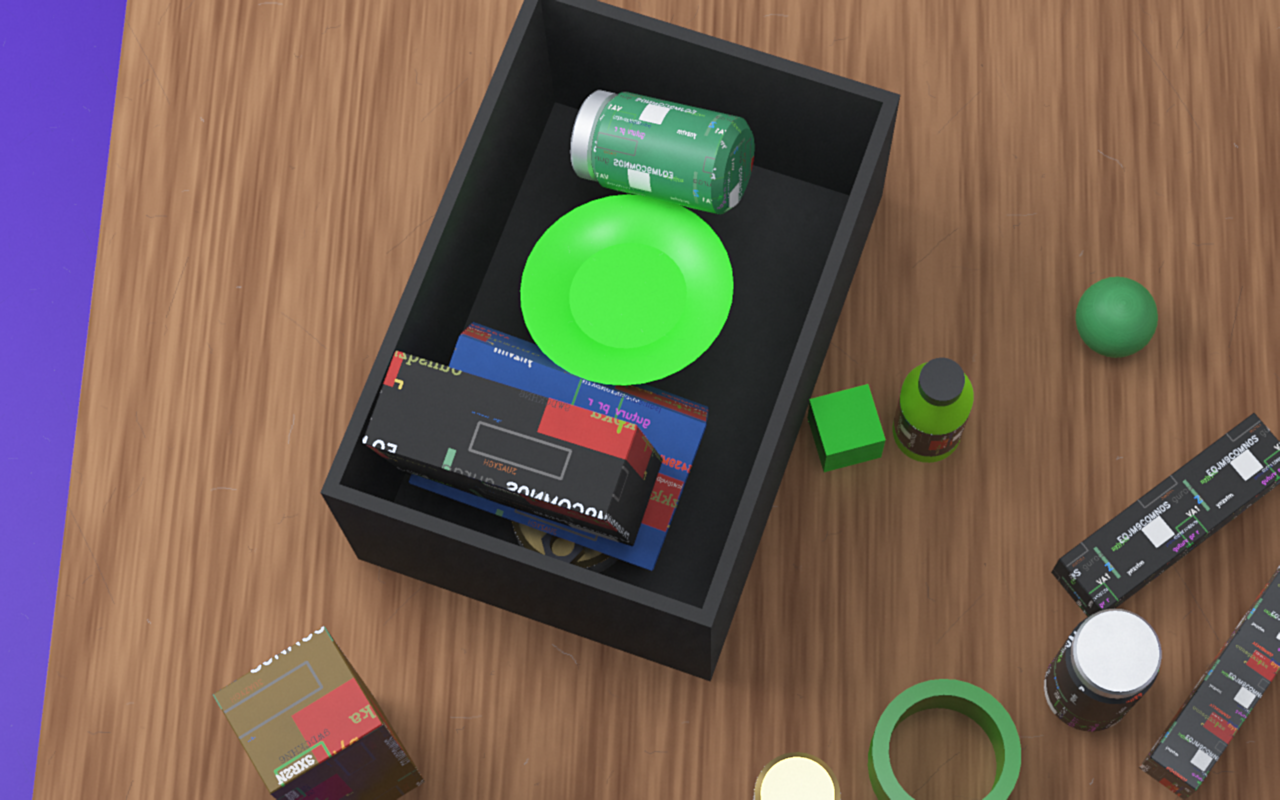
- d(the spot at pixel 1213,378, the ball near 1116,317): 0.1 meters
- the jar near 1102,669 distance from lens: 1.5 meters
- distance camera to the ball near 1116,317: 1.6 meters
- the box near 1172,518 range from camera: 1.6 meters
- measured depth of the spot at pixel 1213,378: 1.7 meters
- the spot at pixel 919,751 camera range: 1.6 meters
